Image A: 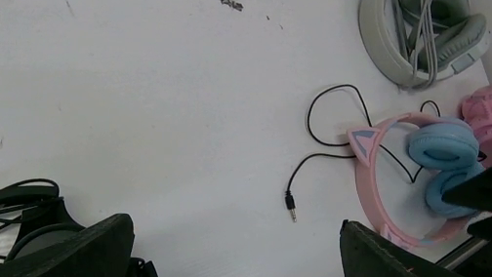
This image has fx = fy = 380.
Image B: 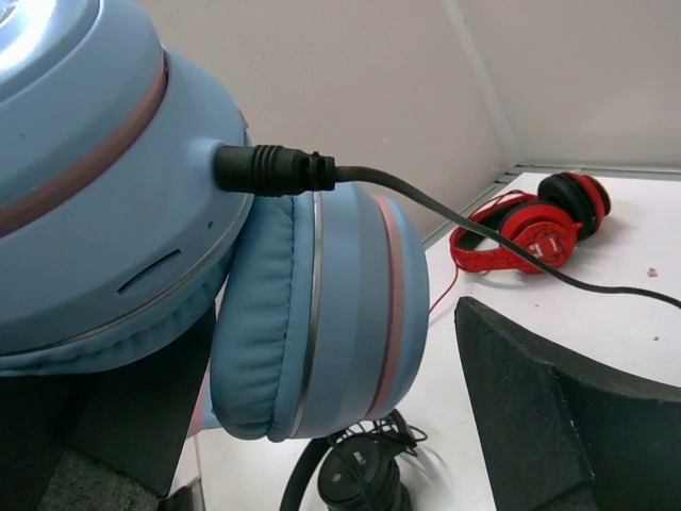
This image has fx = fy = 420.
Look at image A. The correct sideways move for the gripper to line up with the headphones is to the right.
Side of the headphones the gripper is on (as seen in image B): left
